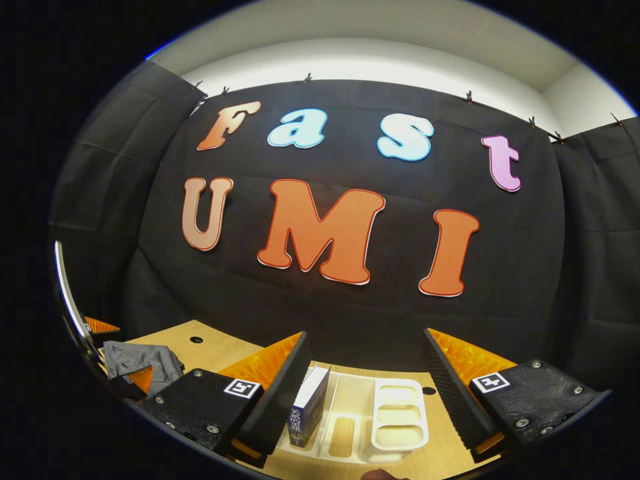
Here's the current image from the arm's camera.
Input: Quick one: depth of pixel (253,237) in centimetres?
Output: The depth of pixel (253,237) is 68.6 cm.
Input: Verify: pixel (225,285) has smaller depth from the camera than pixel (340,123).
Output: no
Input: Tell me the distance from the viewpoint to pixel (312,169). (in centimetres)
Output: Seen from the camera, pixel (312,169) lies at a depth of 64.0 cm.
